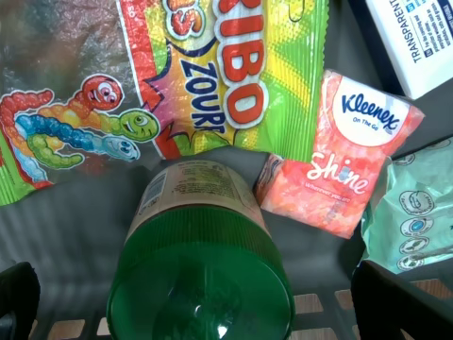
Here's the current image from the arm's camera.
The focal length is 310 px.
Scanning this photo from top to bottom, which do you reach first, the green packet at pixel (x=98, y=86) or the pale blue packet at pixel (x=429, y=220)?
the green packet
With left and right reversed by mistake, which of the pale blue packet at pixel (x=429, y=220) or the green packet at pixel (x=98, y=86) would be picked as 'the one on the right'?
the green packet
